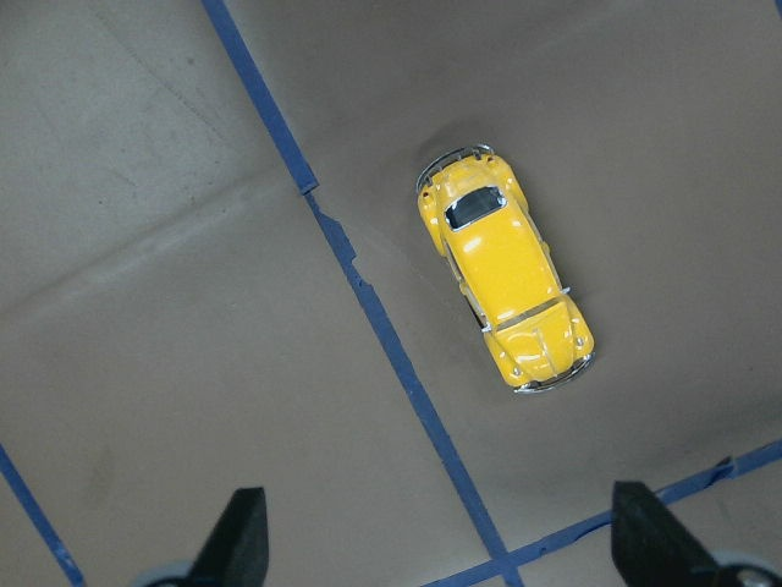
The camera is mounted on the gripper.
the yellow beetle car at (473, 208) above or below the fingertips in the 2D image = above
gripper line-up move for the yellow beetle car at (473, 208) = 2.4 cm right and 8.5 cm up
